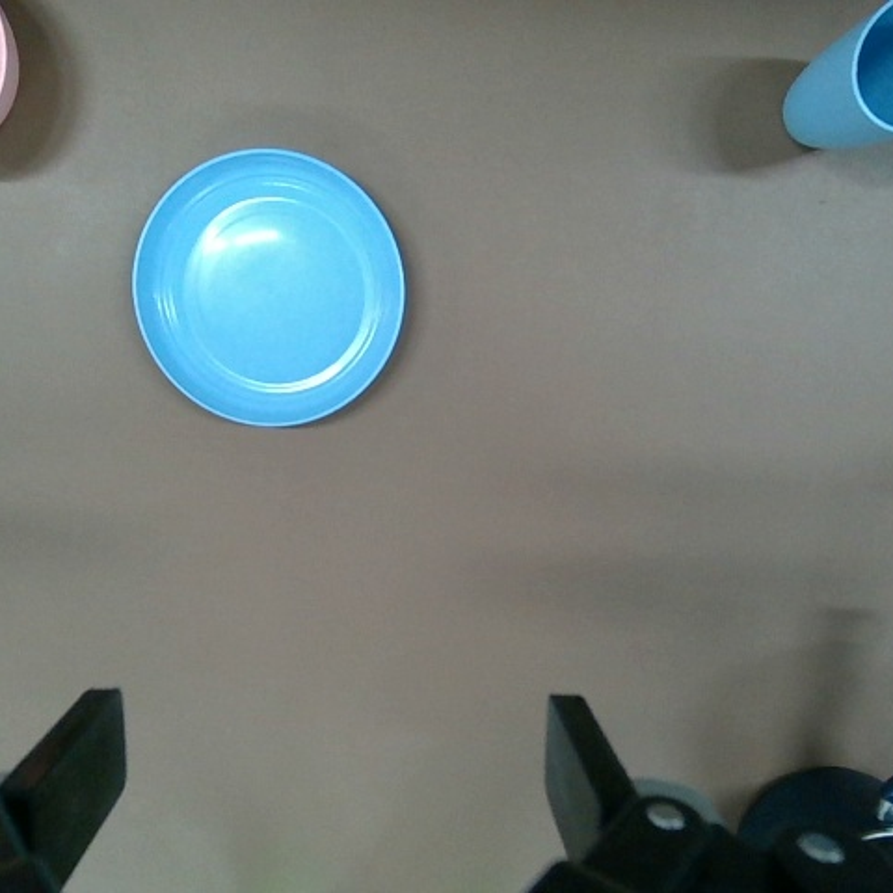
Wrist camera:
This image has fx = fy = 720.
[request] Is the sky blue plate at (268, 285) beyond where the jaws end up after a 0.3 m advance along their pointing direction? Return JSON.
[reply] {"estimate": true}
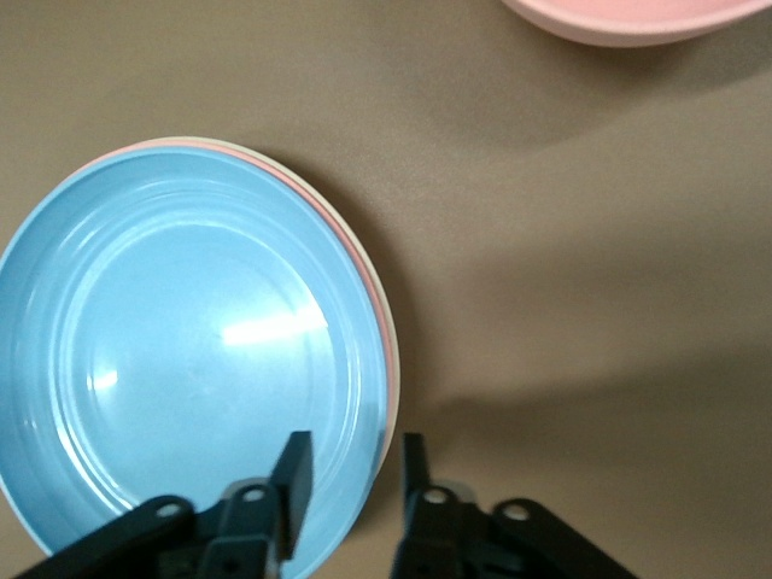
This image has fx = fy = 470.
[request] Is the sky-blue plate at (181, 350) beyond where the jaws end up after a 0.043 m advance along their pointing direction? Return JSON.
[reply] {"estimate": true}
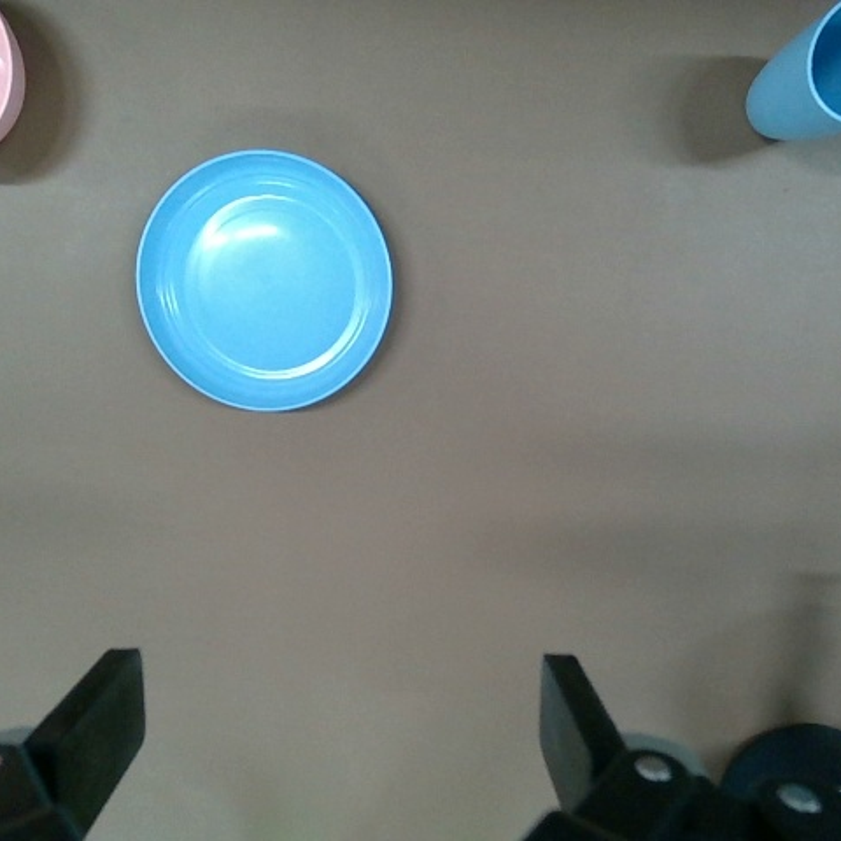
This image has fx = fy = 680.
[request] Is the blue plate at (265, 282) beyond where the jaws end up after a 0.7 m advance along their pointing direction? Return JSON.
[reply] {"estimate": false}
